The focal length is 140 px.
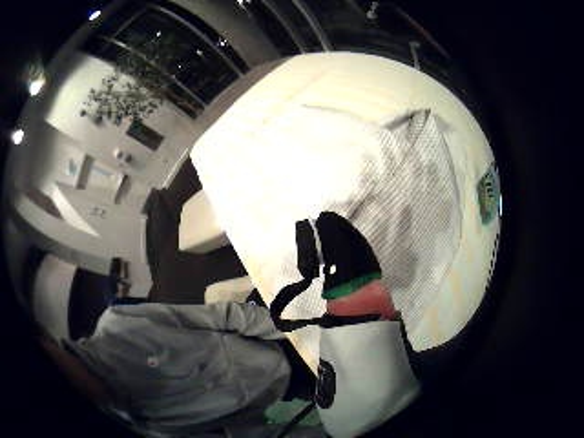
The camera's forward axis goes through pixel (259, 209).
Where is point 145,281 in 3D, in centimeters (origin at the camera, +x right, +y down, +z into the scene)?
(-206.3, 132.1, 192.1)

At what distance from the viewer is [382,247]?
0.485ft

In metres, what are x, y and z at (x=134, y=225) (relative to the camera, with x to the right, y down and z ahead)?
(-2.845, 0.367, 2.535)

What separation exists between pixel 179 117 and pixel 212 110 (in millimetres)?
2170

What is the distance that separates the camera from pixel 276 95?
42.8 centimetres

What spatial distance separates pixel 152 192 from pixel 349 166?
386.8cm

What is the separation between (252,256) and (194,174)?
7.585 ft

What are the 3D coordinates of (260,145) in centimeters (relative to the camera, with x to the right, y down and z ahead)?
(0.3, -18.0, 37.5)

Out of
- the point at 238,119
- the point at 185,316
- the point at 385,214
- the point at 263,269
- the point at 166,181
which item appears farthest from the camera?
the point at 166,181

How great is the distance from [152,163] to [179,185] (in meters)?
0.920

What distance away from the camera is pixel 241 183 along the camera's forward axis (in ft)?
1.198

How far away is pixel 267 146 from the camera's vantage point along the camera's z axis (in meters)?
0.353

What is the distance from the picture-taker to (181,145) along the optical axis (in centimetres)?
261.1

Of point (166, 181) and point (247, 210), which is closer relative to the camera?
point (247, 210)

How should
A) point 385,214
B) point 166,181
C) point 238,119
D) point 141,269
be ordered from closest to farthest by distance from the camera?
point 385,214
point 238,119
point 141,269
point 166,181

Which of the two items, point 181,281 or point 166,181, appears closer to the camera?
point 181,281

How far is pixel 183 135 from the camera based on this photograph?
2525 mm

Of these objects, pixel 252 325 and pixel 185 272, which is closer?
pixel 252 325

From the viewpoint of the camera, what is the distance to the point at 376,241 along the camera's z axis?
154 millimetres

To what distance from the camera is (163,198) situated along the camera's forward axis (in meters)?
2.795

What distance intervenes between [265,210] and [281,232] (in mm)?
61

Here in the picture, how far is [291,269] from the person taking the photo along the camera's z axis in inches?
8.83

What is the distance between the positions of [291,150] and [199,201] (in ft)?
3.126
